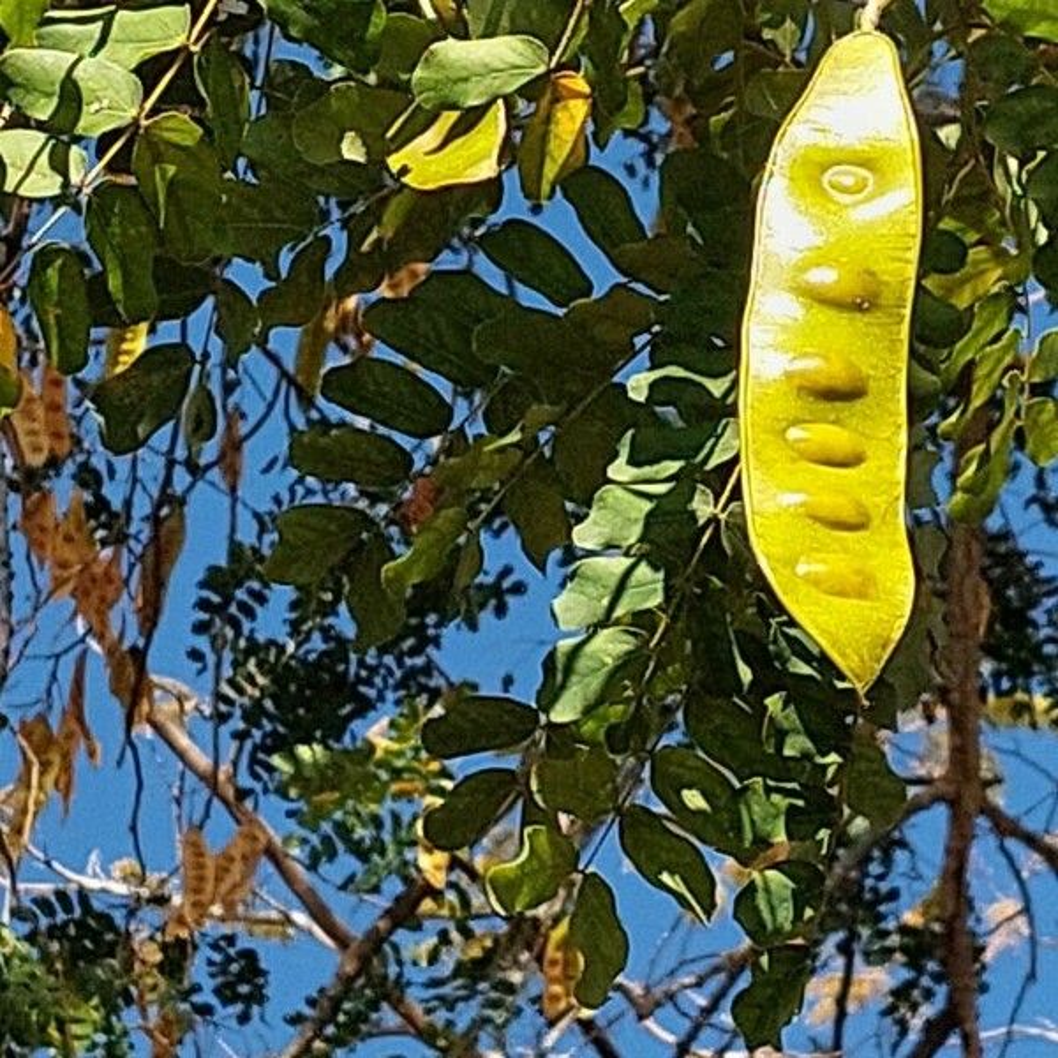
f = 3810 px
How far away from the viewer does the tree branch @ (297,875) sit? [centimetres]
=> 220cm
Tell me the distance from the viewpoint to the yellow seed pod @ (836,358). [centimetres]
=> 79cm
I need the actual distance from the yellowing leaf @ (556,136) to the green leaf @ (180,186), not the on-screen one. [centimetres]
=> 10cm
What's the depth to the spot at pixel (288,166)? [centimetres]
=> 109cm
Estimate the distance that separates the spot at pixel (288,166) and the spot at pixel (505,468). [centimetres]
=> 11cm
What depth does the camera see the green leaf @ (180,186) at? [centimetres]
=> 102cm
